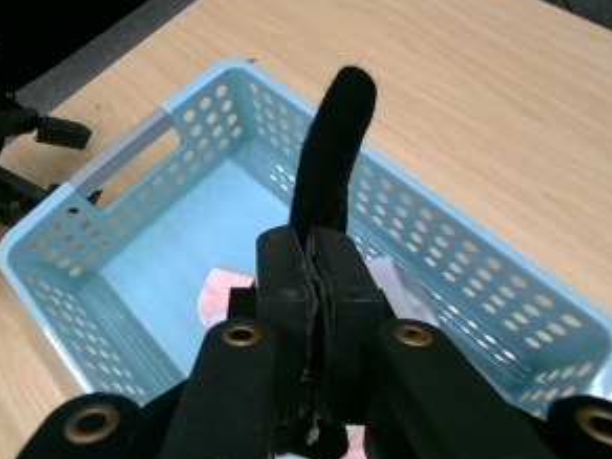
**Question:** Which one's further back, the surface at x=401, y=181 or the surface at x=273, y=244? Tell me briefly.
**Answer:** Probably the surface at x=401, y=181.

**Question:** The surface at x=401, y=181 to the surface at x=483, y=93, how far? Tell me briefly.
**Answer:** Approximately 0.176 m.

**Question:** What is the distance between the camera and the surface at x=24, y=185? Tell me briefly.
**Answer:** 0.305 m from the camera.

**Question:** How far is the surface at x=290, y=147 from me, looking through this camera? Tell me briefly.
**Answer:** Estimated at 0.344 m.

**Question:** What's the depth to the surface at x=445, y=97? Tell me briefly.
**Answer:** Around 0.393 m.

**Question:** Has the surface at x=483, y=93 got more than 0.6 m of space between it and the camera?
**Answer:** No

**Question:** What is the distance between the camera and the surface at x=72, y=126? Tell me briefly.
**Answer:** The depth is 0.367 m.

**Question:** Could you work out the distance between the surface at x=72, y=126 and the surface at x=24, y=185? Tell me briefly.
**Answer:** ~0.083 m

